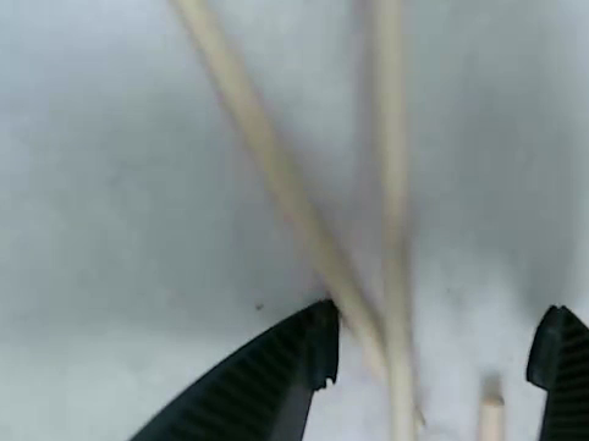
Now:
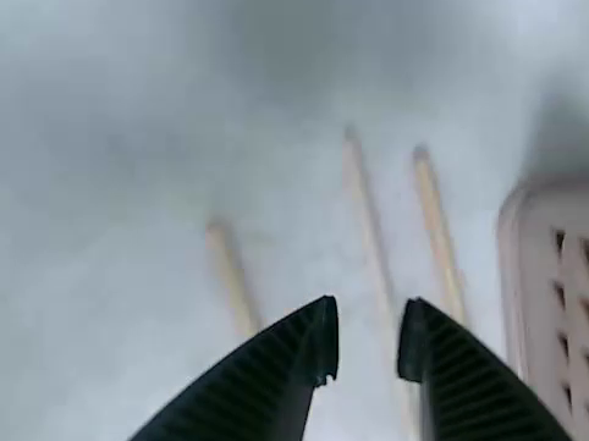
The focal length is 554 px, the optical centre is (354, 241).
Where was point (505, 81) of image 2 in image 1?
out of view
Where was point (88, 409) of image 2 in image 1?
out of view
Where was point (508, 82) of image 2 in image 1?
out of view
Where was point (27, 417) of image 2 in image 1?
out of view
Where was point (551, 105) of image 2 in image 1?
out of view
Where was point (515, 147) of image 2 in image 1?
out of view
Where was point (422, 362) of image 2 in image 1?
on the gripper
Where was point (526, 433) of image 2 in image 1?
on the gripper
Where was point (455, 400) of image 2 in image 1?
on the gripper
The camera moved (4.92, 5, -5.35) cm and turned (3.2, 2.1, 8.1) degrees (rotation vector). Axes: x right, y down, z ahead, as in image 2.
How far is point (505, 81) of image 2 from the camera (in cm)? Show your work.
In image 1: out of view, so can't triangulate
Depth by eye ≈ 20.1 cm
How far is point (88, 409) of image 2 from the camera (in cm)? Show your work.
In image 1: out of view, so can't triangulate
Depth by eye ≈ 18.8 cm
